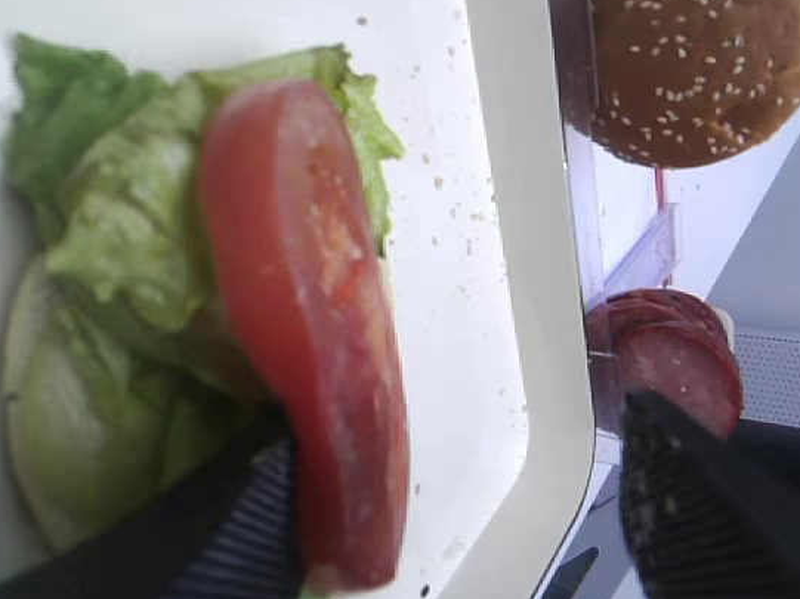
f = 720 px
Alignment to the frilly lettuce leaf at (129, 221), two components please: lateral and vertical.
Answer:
left 48mm and up 41mm
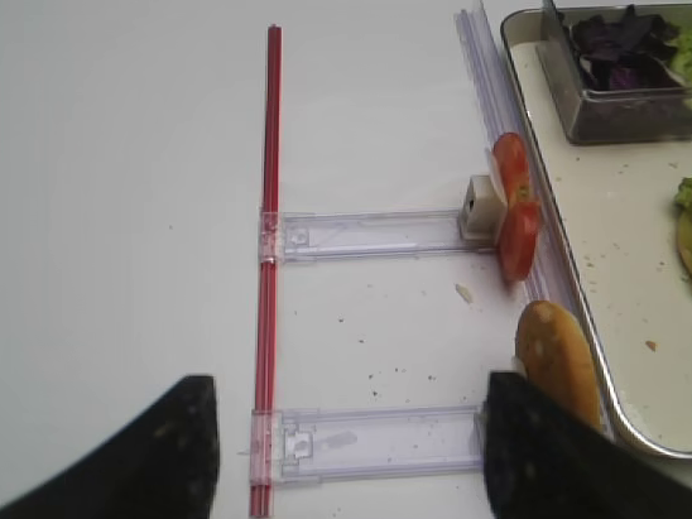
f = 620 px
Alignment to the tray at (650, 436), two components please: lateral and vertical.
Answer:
right 162mm and down 132mm
